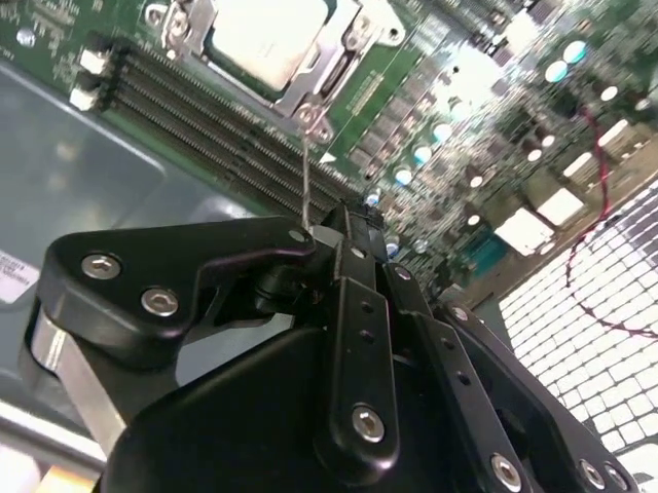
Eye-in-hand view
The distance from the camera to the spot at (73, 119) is 207 mm.
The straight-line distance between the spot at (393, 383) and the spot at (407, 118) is 153 mm.
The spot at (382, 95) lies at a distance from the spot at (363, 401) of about 161 mm.
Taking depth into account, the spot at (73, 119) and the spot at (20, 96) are 24 mm apart.
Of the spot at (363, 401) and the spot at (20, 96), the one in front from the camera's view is the spot at (363, 401).
